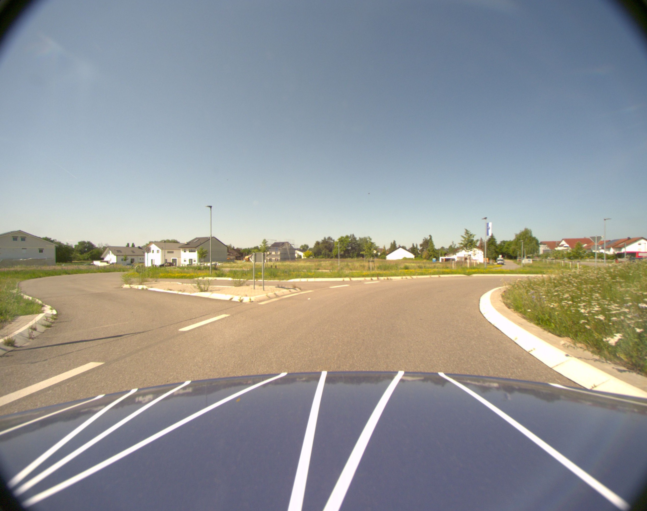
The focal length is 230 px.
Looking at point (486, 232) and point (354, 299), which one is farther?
point (486, 232)

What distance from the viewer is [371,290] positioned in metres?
11.8

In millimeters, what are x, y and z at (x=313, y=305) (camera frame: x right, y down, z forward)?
(-407, 1691, 8192)

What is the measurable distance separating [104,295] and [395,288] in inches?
591

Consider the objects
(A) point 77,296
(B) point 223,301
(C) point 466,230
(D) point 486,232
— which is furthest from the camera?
(D) point 486,232

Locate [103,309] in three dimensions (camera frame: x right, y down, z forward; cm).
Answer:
(-789, 181, 811)

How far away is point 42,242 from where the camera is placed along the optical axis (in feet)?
193

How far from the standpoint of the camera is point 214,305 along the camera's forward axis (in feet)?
28.0

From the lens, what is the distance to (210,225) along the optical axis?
2120 centimetres

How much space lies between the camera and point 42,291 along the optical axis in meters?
13.2

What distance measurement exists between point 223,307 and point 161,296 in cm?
477

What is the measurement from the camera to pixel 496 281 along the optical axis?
17.0 meters

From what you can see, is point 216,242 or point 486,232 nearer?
point 486,232

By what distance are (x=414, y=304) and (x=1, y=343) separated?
1020 centimetres

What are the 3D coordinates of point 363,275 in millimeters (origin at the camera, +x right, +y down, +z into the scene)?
(2937, 1323, 17348)

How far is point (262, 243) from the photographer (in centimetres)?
3166

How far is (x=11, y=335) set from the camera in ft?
16.0

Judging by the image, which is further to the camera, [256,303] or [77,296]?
[77,296]

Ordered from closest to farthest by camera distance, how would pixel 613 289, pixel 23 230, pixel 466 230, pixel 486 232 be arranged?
pixel 613 289, pixel 466 230, pixel 486 232, pixel 23 230

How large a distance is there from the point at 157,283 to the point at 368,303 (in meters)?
14.8

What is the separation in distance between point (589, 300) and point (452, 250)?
31057 mm

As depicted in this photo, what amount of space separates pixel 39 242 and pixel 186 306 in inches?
3326

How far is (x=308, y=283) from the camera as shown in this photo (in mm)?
15414
